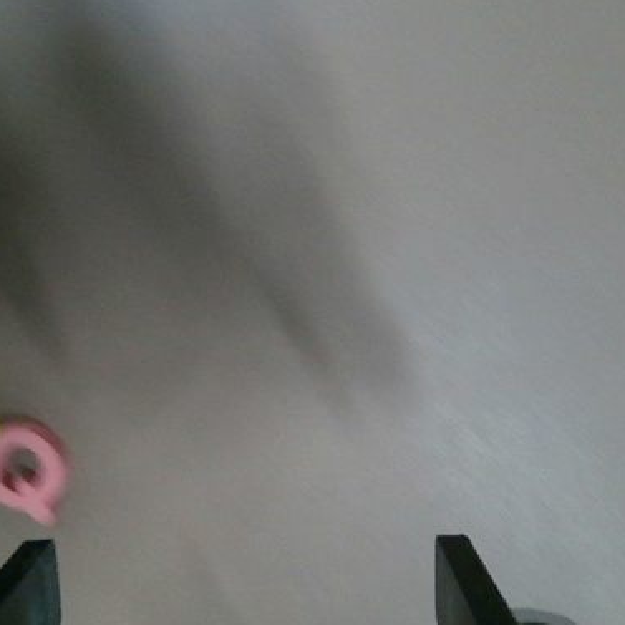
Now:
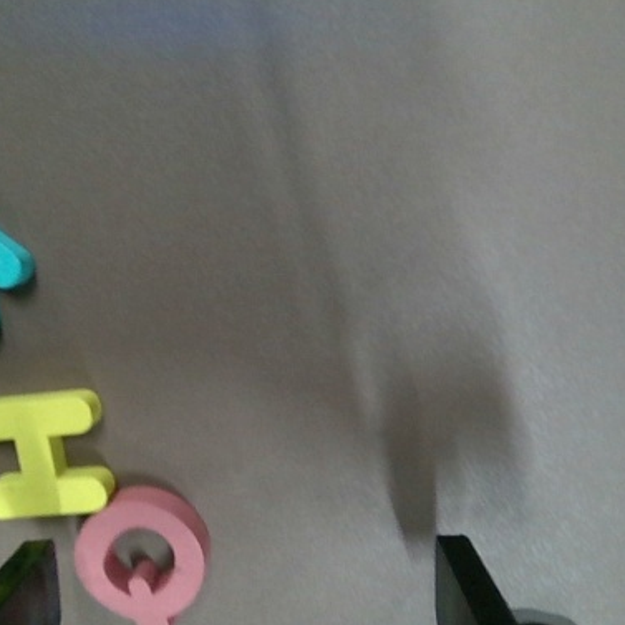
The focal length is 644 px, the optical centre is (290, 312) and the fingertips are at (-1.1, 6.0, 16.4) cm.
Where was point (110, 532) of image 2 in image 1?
out of view
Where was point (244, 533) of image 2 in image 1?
[88, 439]
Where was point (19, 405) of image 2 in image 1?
out of view
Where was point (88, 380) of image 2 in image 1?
out of view
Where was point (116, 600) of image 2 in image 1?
[11, 499]
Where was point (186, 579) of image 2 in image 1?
[56, 477]
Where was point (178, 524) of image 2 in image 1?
[42, 442]
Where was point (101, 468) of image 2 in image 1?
out of view
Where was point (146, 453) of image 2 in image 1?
[12, 399]
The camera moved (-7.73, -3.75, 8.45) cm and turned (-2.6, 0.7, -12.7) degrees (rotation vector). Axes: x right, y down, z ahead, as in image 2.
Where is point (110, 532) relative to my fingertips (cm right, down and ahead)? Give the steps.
Same point in image 1: out of view, so can't triangulate
Depth ~ 15.7 cm
Right of the camera = (x - centre x) * depth / focal length = (110 - 290) * 15.7 / 644 = -4.4 cm
Down from the camera = (y - centre y) * depth / focal length = (532 - 312) * 15.7 / 644 = 5.4 cm
Offset = (right, down, depth) - fingertips = (-4.4, 5.4, 15.7) - (-1.1, 6.0, 16.4) = (-3.3, -0.6, -0.7) cm
Is that point where the fingertips would close? maybe
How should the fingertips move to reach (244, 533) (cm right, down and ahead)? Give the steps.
Same point in image 1: (88, 439)
Lens distortion: small
Corrected for the turn = (88, 439) rotated by (2.6, -0.7, 12.7) degrees = (61, 361)
Disparity in x = 61 - 244 = -183 px
Pixels from centre = 61 - 290 = -229 px
Depth = (focal length * move right - pixels from centre * move ahead) / disparity = (644 * (-7.73) - (-229) * 8.45) / (-183) = (-4978.12 - (-1935.05)) / (-183) = -3043.07 / (-183) = 16.6 cm
Right of the camera = (x - centre x) * depth / focal length = (244 - 290) * 16.6 / 644 = -1.2 cm
Down from the camera = (y - centre y) * depth / focal length = (533 - 312) * 16.6 / 644 = 5.7 cm
Offset = (right, down, depth) - fingertips = (-1.2, 5.7, 16.6) - (-1.1, 6.0, 16.4) = (-0.1, -0.3, 0.2) cm
Is that point where the fingertips would close? yes
